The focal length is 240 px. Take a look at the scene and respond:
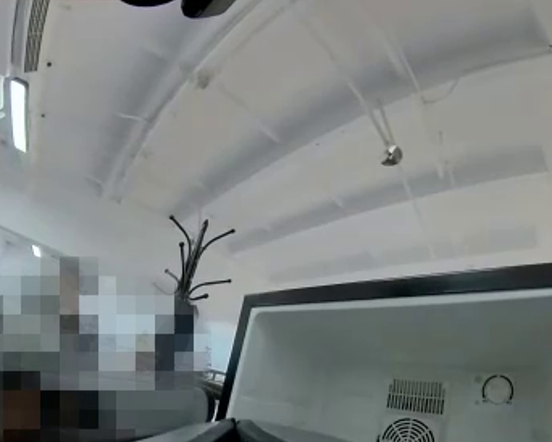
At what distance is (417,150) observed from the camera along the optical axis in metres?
3.045

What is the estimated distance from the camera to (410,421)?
26.6cm

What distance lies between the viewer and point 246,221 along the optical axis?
452.3 centimetres

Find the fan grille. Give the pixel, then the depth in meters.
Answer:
(414, 439), 0.244 meters

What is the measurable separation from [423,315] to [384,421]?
0.745 ft

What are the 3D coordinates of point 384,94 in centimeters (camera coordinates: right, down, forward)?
(116.4, -138.8, 259.5)

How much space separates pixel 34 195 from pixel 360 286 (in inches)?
206.30

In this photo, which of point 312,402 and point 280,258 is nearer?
point 312,402

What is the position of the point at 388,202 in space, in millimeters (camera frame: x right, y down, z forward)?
(1694, -333, 3747)

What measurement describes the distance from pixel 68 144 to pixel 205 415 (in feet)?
14.218

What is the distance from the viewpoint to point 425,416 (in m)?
0.261

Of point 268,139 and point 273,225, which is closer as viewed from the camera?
point 268,139

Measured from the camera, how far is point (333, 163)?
3405 mm

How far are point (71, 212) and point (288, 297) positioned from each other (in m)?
4.895

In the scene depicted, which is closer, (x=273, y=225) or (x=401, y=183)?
(x=401, y=183)

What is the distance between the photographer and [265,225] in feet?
14.851

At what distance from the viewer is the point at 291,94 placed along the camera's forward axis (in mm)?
2776

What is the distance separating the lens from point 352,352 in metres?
0.365
